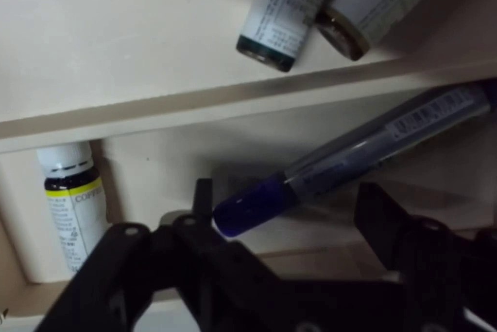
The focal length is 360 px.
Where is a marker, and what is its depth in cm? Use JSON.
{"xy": [337, 161], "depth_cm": 14.7}
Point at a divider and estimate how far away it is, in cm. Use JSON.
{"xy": [200, 110], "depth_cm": 13.7}
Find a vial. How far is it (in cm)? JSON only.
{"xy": [76, 210], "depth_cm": 15.5}
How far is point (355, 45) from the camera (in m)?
0.129
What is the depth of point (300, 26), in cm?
12.7
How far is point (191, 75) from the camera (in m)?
0.155
